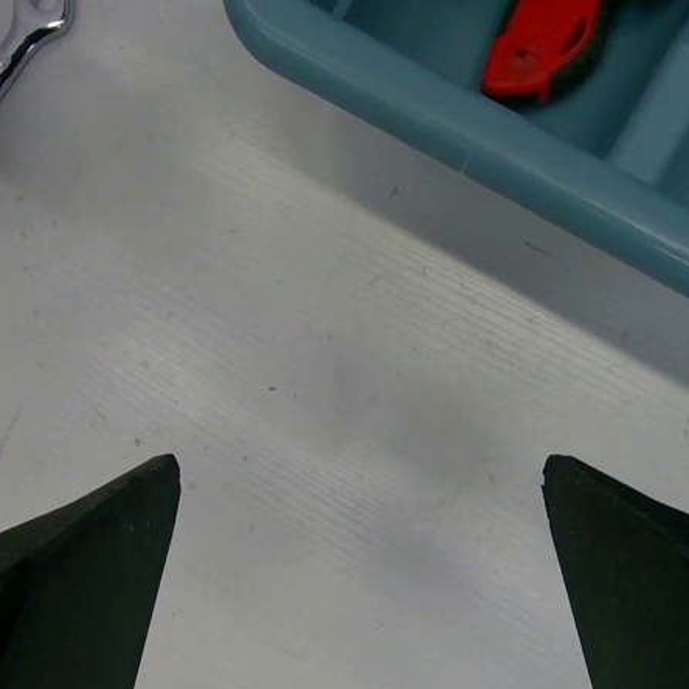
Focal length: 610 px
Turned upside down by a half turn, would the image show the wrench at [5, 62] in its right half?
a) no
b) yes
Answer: b)
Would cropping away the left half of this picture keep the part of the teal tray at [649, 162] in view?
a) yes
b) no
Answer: a)
